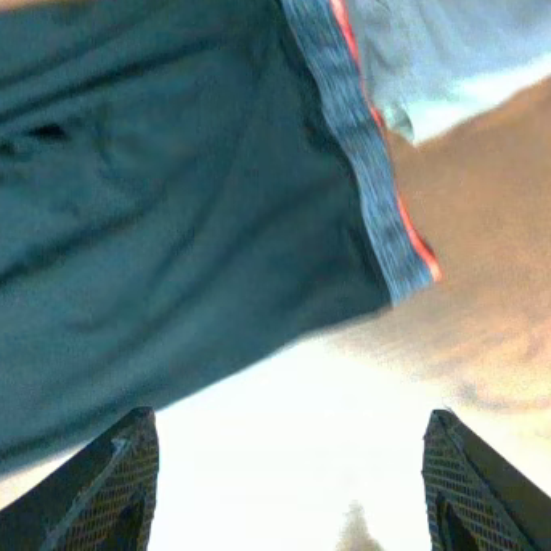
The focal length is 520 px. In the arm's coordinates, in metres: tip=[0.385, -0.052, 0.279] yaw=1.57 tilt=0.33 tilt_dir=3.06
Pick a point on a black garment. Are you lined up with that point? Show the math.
Black garment: pixel (84, 148)
Spot straight below the gripper: (283, 267)
Error right in the image ≈ -0.142 m
Error up in the image ≈ 0.084 m
Image right, in the arm's axes = (cos(yaw), sin(yaw)) = (cos(1.57), sin(1.57)) = (0.001, 1.000)
Image up, in the arm's axes = (-sin(yaw), cos(yaw)) = (-1.000, 0.001)
Move = error right × image right + error up × image up = -0.142 × (0.001, 1.000) + 0.084 × (-1.000, 0.001) = (-0.084, -0.142) m
Target = tip + move = (0.385, -0.052) + (-0.084, -0.142) = (0.301, -0.194) m
Length of the move = √((-0.084)² + (-0.142)²) = 0.165 m
Lined up (within 0.02 m)? 0.165 ≥ 0.02, so no
